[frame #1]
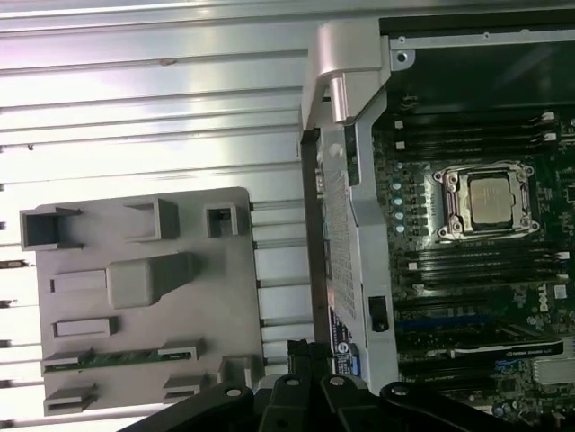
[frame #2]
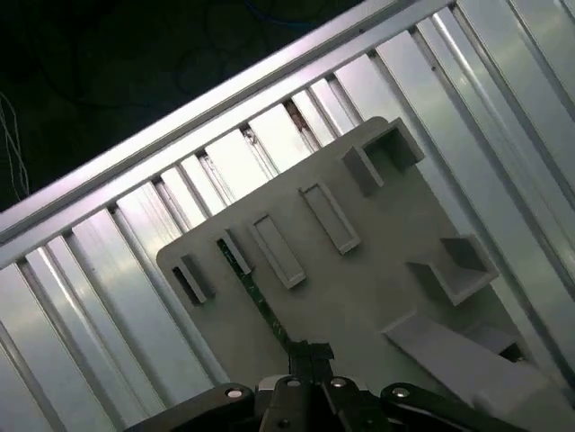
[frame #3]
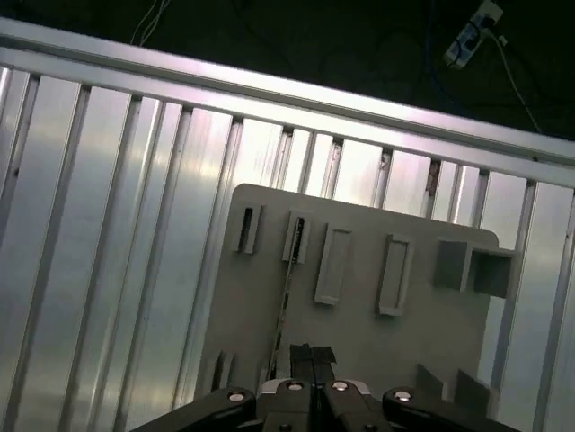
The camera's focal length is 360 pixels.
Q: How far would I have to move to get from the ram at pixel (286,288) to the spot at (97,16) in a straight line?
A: 122.7 cm
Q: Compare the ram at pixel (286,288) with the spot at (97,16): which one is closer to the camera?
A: the ram at pixel (286,288)
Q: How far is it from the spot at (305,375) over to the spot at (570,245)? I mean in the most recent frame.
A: 27.3 cm
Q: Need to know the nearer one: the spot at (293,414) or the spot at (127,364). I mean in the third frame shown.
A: the spot at (293,414)
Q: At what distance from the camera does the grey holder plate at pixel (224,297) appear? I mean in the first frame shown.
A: 35.7 cm
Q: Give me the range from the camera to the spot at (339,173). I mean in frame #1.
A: 24.2 cm
